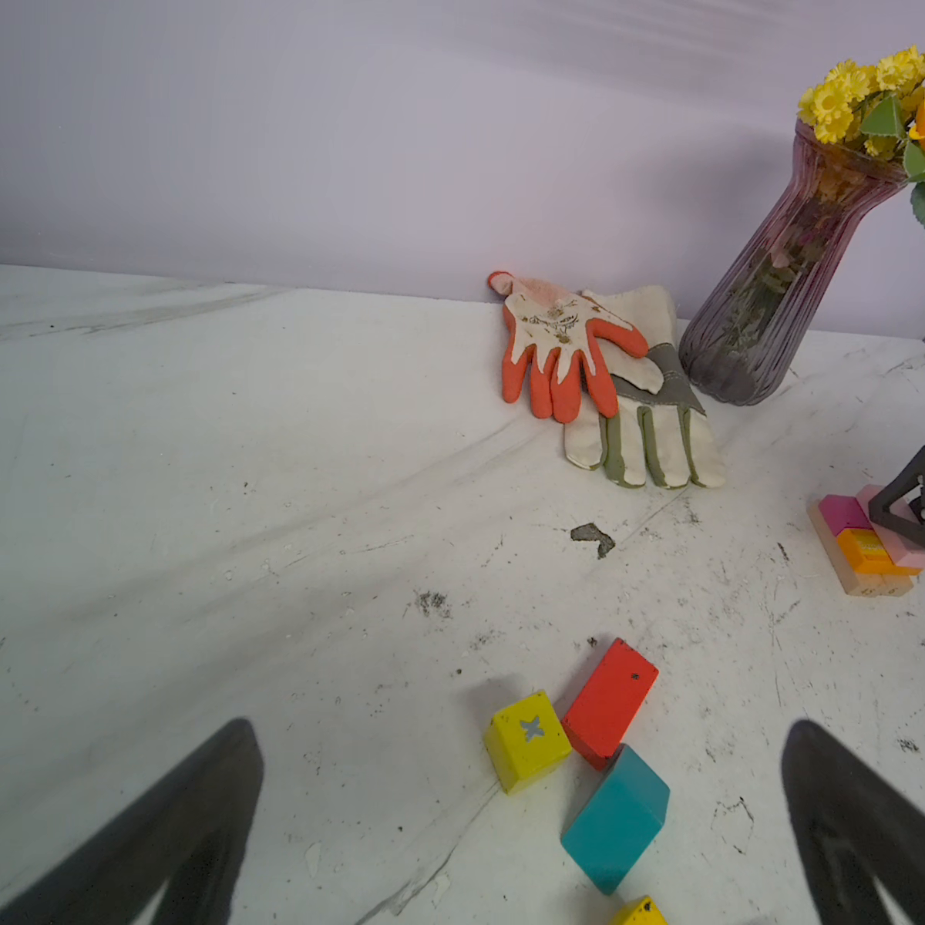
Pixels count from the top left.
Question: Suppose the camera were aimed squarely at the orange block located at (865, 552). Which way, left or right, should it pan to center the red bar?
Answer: Left.

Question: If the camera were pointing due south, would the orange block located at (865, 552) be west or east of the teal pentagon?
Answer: West.

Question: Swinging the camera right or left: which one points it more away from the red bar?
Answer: Left.

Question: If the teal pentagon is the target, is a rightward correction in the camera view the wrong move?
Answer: No.

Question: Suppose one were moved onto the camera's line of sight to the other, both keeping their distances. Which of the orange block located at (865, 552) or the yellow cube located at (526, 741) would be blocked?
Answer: The orange block.

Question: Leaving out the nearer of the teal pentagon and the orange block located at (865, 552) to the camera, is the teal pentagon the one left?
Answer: No.

